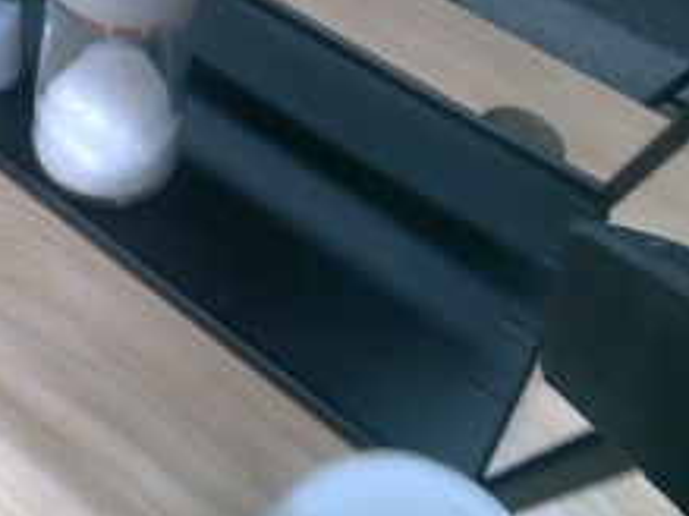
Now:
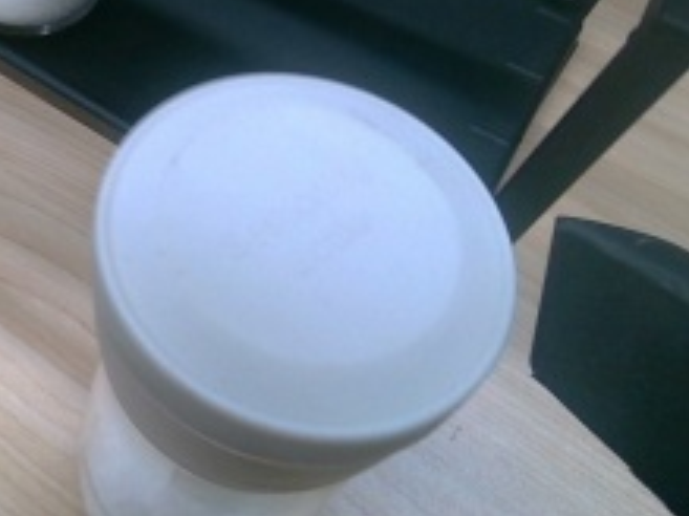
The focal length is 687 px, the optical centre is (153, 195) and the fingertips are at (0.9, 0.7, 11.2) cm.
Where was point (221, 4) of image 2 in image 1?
[279, 176]
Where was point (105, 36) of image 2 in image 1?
[174, 206]
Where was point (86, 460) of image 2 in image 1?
out of view
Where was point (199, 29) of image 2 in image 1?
[258, 201]
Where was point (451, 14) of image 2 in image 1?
[487, 197]
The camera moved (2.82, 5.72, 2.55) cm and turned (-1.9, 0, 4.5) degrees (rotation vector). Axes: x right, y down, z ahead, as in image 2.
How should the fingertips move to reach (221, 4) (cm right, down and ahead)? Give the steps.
In image 1: (279, 176)
Lens distortion: small
Corrected for the turn = (279, 176) rotated by (1.9, 0, -4.5) degrees = (276, 143)
Shift in y = 143 - 4 = 139 px
Pixels from centre = 143 - 195 = -52 px
Depth = (focal length · move down - pixels from centre · move ahead) / shift = (687 · 5.72 - (-52) · 2.55) / 139 = (3929.64 - (-132.6)) / 139 = 4062.24 / 139 = 29.2 cm
Right of the camera = (x - centre x) · depth / focal length = (221 - 153) · 29.2 / 687 = 2.9 cm
Down from the camera = (y - centre y) · depth / focal length = (4 - 195) · 29.2 / 687 = -8.1 cm
From the fingertips = (right, down, depth) - fingertips = (2.9, -8.1, 29.2) - (0.9, 0.7, 11.2) = (2.0, -8.8, 18.0) cm
Would the fingertips close on that exact spot? no
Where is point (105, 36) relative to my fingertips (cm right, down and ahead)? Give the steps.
In image 1: (174, 206)
Lens distortion: small
Corrected for the turn = (174, 206) rotated by (1.9, 0, -4.5) degrees = (174, 182)
Shift in y = 182 - 36 = 146 px
Pixels from centre = 182 - 195 = -13 px
Depth = (focal length · move down - pixels from centre · move ahead) / shift = (687 · 5.72 - (-13) · 2.55) / 146 = (3929.64 - (-33.15)) / 146 = 3962.79 / 146 = 27.1 cm
Right of the camera = (x - centre x) · depth / focal length = (105 - 153) · 27.1 / 687 = -1.9 cm
Down from the camera = (y - centre y) · depth / focal length = (36 - 195) · 27.1 / 687 = -6.3 cm
From the fingertips = (right, down, depth) - fingertips = (-1.9, -6.3, 27.1) - (0.9, 0.7, 11.2) = (-2.8, -7.0, 15.9) cm
Would the fingertips close on that exact spot? no
